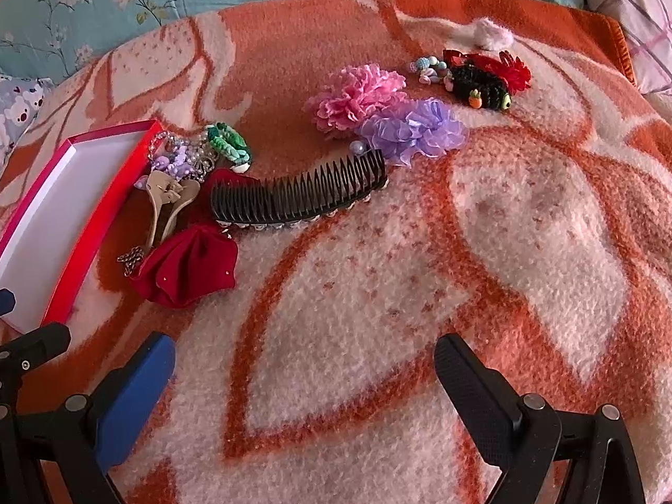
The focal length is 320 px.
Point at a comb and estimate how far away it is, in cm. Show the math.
Position in the image: (283, 202)
Opposite edges: (213, 214), (386, 175)
Size in the image = √((386 − 213)² + (214 − 175)²) = 177 px
Real size ≈ 12.5 cm
Depth = focal length × real size / size in the image = 320 × 12.5 / 177 = 22.6 cm
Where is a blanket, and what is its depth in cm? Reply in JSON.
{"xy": [306, 434], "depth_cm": 13.8}
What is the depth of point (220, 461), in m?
0.137
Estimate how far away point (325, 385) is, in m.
0.150
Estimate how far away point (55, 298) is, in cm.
22.4
